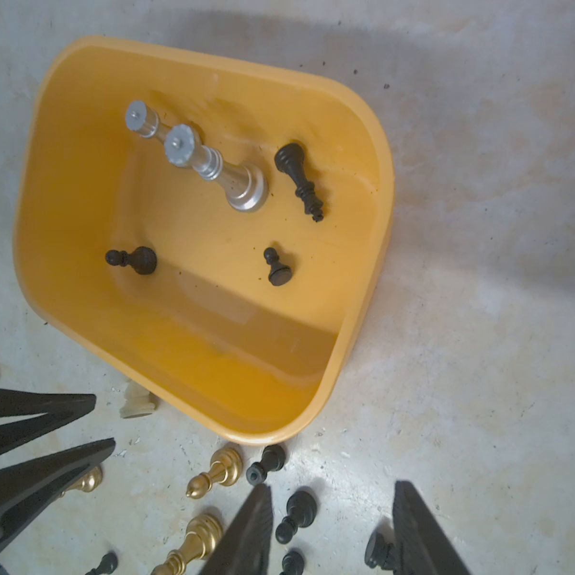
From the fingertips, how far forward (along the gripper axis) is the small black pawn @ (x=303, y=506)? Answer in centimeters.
7.0 centimeters or so.
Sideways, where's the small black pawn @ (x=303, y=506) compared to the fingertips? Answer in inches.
Approximately 0.9 inches to the left.
